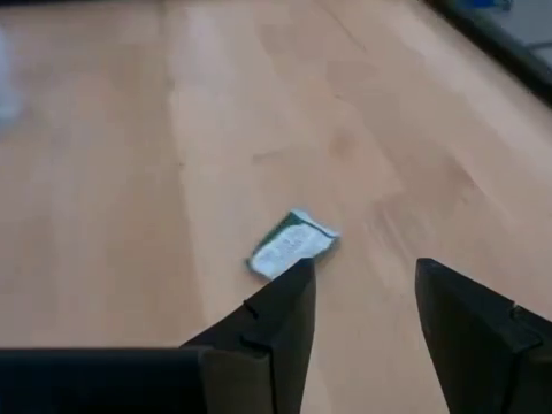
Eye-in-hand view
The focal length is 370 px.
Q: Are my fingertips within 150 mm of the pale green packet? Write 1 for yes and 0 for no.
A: 1
